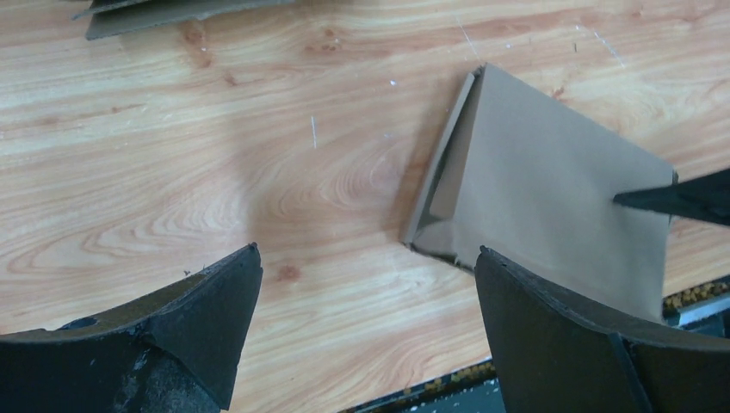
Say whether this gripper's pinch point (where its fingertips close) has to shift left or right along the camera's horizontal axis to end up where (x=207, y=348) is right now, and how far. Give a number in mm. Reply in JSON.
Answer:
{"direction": "left", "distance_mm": 43}

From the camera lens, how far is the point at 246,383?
269 mm

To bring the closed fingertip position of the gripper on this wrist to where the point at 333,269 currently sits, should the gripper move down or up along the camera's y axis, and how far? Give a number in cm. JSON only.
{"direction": "down", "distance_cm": 2.7}

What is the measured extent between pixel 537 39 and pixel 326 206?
0.222 metres

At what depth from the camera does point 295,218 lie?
27.1cm

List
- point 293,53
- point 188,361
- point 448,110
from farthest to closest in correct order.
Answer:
point 448,110 > point 293,53 > point 188,361

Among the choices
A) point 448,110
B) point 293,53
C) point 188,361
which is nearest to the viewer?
point 188,361

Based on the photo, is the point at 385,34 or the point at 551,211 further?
the point at 385,34

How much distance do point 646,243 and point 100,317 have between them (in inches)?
13.36

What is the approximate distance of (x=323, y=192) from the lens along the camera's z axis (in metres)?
0.274

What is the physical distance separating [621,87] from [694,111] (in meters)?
0.086

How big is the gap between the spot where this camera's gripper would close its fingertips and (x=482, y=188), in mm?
118

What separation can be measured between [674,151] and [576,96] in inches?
4.64

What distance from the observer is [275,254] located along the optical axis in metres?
0.269

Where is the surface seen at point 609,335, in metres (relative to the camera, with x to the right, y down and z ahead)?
(0.044, 0.023, 0.068)

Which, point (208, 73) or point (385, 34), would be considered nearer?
point (208, 73)

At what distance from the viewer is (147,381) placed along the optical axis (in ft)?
0.237

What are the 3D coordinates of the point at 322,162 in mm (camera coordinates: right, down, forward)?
(-36, -35, 273)

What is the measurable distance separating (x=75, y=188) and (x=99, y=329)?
225 millimetres

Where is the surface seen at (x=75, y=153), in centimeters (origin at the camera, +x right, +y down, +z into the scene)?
(-19.2, -3.6, 23.8)

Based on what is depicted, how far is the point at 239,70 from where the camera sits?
10.13 inches

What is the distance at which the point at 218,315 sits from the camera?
106mm

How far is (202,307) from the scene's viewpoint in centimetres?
9.6

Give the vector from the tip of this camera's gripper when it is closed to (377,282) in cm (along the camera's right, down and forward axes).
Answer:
(0.6, 3.8, 13.7)

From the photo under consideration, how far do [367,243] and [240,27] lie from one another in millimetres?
177

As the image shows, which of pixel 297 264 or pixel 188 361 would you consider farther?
pixel 297 264

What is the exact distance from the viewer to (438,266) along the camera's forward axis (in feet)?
0.974
